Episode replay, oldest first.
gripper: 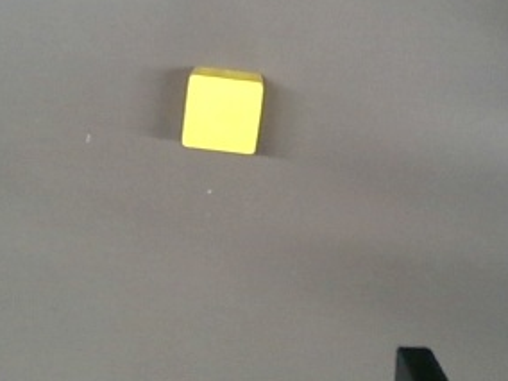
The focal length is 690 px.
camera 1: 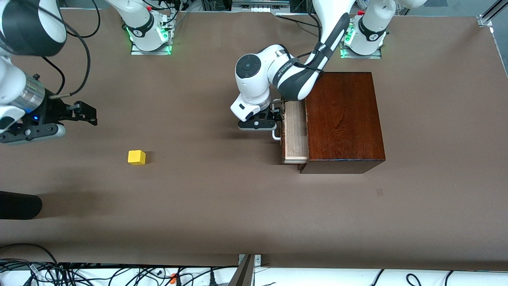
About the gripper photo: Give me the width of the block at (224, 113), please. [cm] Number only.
5.1
